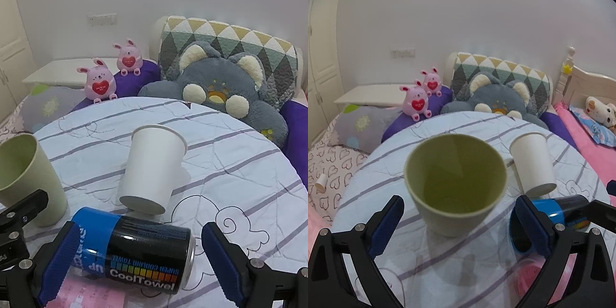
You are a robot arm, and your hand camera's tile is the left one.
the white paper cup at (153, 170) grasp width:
60 mm
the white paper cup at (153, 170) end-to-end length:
101 mm
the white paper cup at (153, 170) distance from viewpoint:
201 mm
